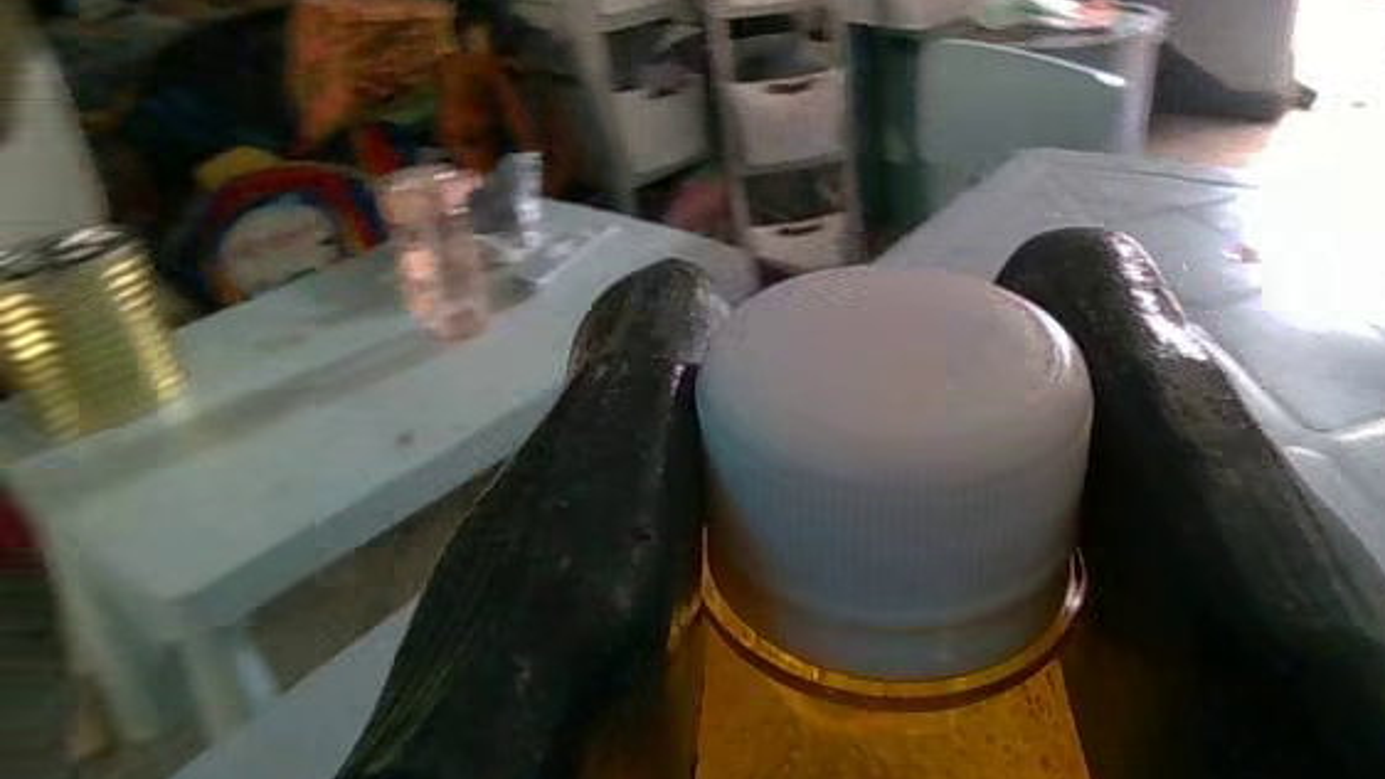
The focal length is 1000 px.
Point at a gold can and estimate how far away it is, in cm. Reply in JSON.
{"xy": [99, 331], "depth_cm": 95.7}
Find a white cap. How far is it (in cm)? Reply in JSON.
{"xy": [895, 432], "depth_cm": 6.4}
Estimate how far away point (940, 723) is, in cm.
7.2
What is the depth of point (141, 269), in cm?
99.7
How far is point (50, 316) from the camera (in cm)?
93.8
